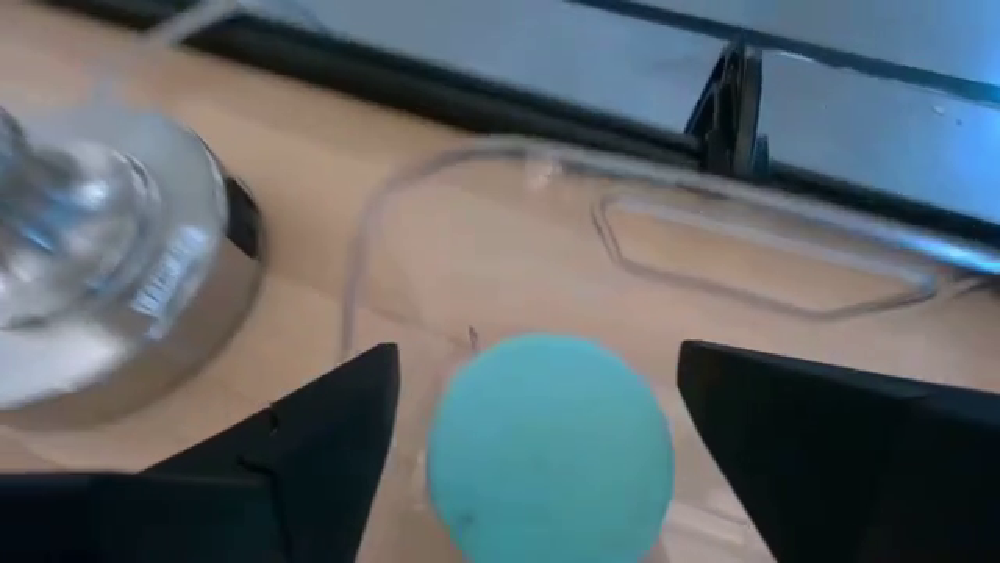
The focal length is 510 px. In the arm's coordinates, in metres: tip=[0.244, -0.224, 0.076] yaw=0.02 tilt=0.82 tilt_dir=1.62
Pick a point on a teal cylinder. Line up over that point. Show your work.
Teal cylinder: at (550, 448)
Going straight down, the gripper lands at: (547, 365)
Offset right in the image ≈ -0.001 m
Offset up in the image ≈ -0.019 m
Image right, in the arm's axes = (cos(yaw), sin(yaw)) = (cos(0.02), sin(0.02)) = (1.000, 0.020)
Image up, in the arm's axes = (-sin(yaw), cos(yaw)) = (-0.020, 1.000)
Move = offset right * image right + offset up * image up = -0.001 * (1.000, 0.020) + (-0.019) * (-0.020, 1.000) = (-0.001, -0.019) m
New position = tip + move = (0.244, -0.224) + (-0.001, -0.019) = (0.243, -0.243) m
Distance to move = sqrt((-0.001)^2 + (-0.019)^2) = 0.019 m
Already lined up (within 0.02 m)? 0.019 < 0.02, so yes
